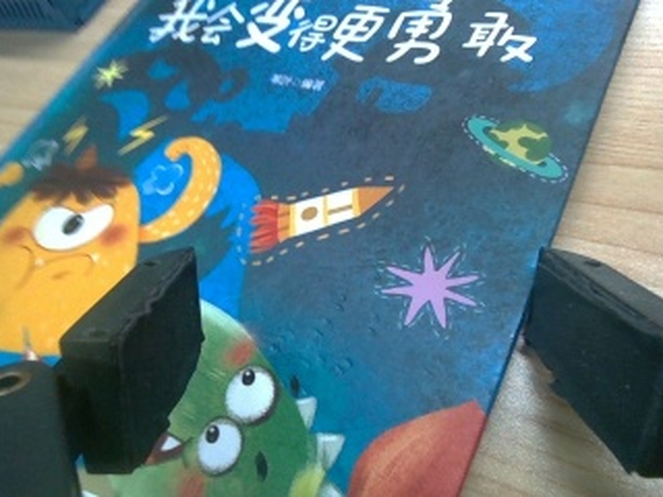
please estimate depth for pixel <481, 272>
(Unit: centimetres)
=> 10.6 cm
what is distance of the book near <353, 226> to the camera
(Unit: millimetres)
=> 122 mm
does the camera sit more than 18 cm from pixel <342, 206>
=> No
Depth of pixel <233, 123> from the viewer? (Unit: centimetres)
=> 15.8 cm
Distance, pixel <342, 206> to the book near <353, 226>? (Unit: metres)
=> 0.008 m
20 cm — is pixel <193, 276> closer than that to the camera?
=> Yes
